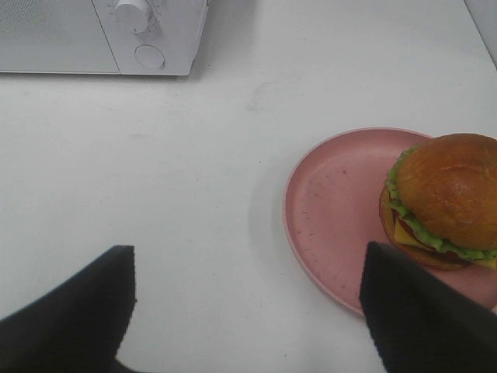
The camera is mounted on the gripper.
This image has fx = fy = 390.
Counting only the direction the gripper points, the burger located at (x=440, y=201) is ahead of the jaw tips by 16.8 centimeters.
Counting only the direction the gripper points, the round pink plate located at (x=334, y=217) is ahead of the jaw tips by 24.4 centimeters.
The left-right offset of the round pink plate located at (x=334, y=217) with respect to the end effector is 9.1 centimeters right.
The burger located at (x=440, y=201) lies to the gripper's right.
